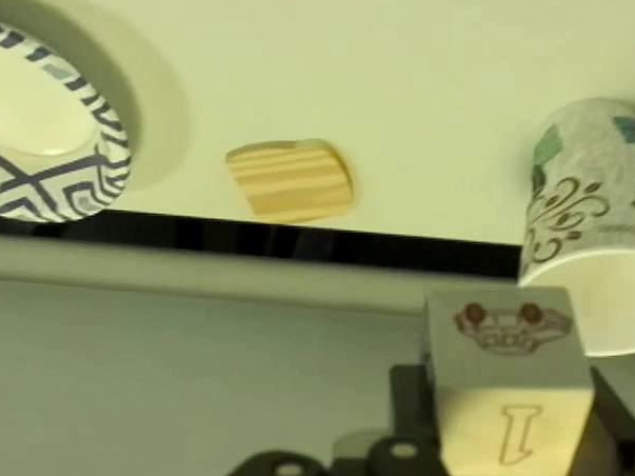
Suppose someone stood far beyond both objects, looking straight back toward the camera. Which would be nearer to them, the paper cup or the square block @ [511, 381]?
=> The paper cup.
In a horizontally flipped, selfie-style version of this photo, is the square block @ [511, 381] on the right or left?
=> Left.
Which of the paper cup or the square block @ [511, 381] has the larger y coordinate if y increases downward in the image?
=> The square block.
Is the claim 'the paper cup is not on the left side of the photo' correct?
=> Yes.
